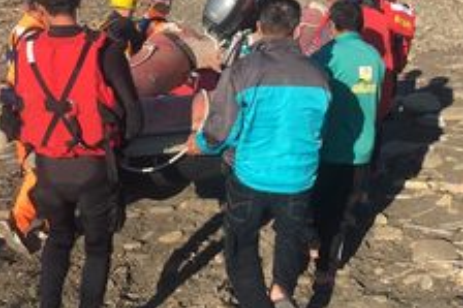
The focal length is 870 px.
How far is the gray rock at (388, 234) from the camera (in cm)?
575.8
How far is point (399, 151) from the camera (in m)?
7.426
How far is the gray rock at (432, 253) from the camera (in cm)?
540.4
